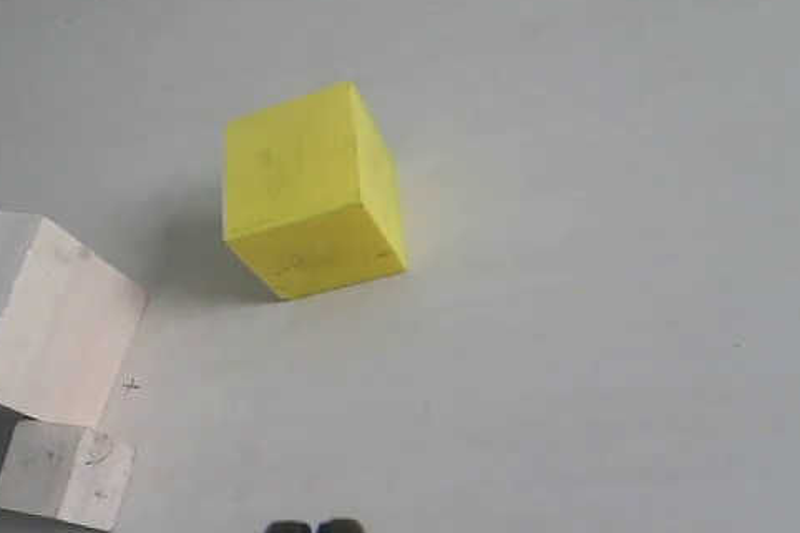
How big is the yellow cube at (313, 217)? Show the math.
Real size ≈ 8.1 cm
Edge pixels: (285, 103), (330, 287)
Size in the image = √((330 - 285)² + (287 - 103)²) = 189 px
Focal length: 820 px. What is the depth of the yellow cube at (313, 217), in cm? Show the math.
Depth = focal length · real size / size in the image = 820 · 8.1 / 189 = 35.1 cm
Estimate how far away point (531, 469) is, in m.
0.309
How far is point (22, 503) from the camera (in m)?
0.351
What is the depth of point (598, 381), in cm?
31.1
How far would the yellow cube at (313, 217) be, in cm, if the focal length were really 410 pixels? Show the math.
Depth = focal length · real size / size in the image = 410 · 8.1 / 189 = 17.6 cm
